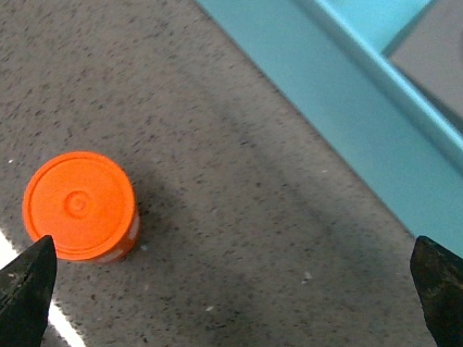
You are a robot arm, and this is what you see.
> distance camera the blue box at (316, 34)
I need it in cm.
20 cm.
> which direction should the robot hand go, and how much, to face the blue box at (316, 34) straight on
I need it in cm.
5 cm to the right / 2 cm up.
